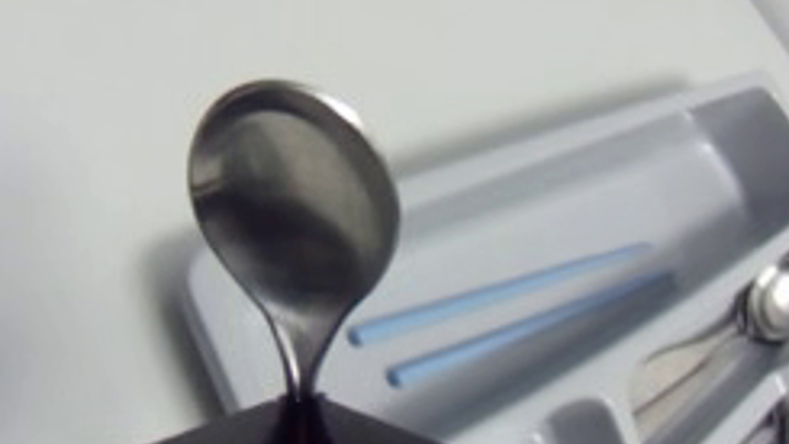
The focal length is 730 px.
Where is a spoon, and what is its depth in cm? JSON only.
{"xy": [288, 210], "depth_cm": 10.0}
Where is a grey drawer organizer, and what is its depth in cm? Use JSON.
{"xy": [745, 165], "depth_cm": 38.2}
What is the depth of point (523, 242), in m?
0.307
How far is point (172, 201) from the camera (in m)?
0.255
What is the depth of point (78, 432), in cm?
21.2
